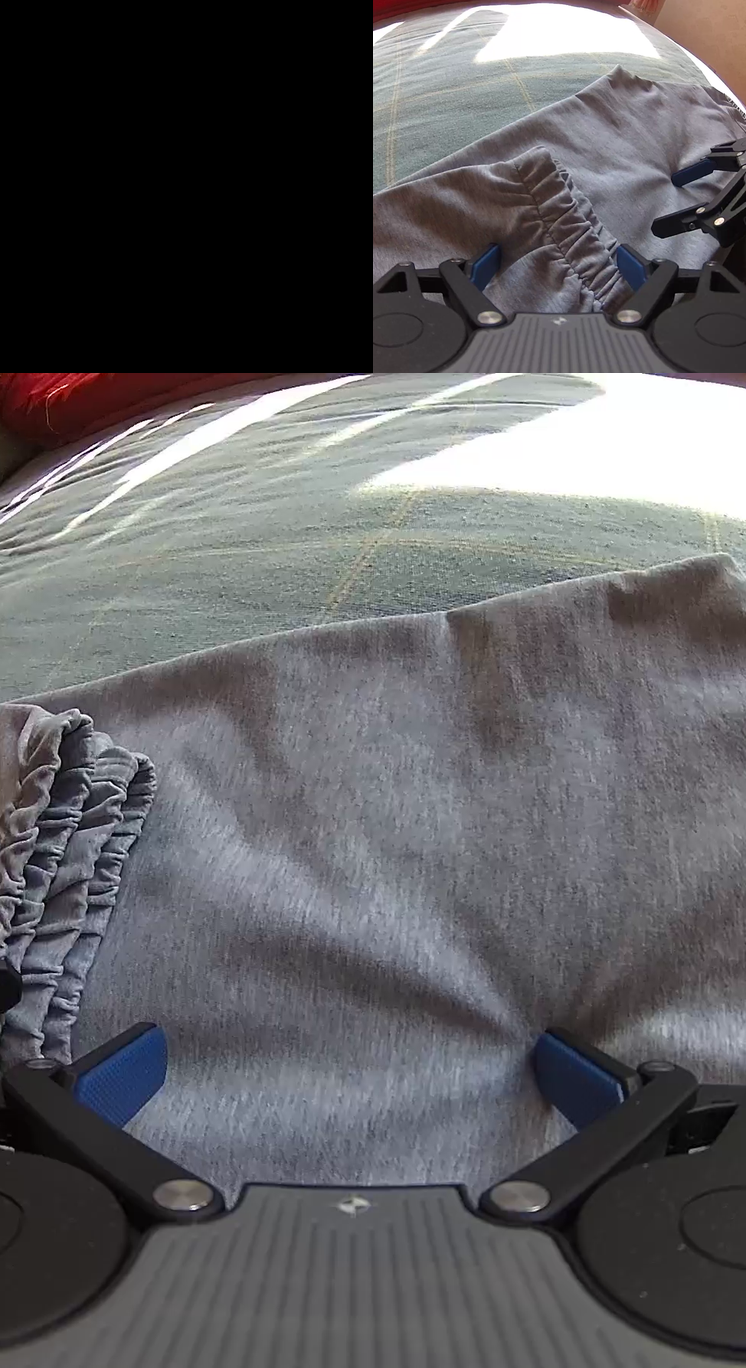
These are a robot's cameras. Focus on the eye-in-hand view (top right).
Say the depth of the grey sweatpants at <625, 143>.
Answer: 0.262 m
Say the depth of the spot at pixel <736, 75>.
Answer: 1.183 m
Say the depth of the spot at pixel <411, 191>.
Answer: 0.147 m
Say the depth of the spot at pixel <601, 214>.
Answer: 0.194 m
